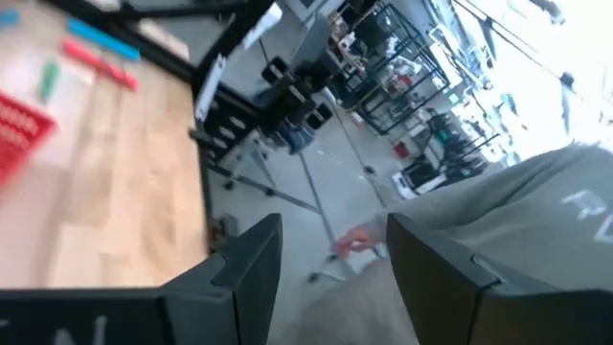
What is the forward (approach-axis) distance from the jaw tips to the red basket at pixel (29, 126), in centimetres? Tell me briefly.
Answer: 25.3 centimeters.
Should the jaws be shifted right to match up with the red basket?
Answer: No.
